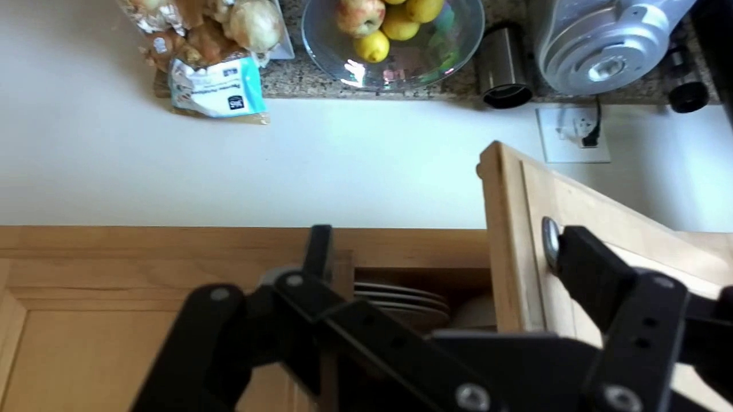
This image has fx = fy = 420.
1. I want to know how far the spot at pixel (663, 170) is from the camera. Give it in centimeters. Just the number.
81.9
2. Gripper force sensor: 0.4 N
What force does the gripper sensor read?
0.4 N
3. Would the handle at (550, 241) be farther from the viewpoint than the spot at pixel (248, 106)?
nope
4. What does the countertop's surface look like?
Speckled, like granite
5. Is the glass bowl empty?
No, it holds fruit
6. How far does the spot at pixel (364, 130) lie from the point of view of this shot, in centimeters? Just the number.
83.2
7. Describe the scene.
A black robotic gripper is next to an open wooden cabinet door in a kitchen, with stacked plates visible inside the cabinet. Along the top of the view, a speckled counter holds a bag of onions, a clear bowl of fruit and an appliance. A white wall with a power outlet lies between the counter and the cabinets.
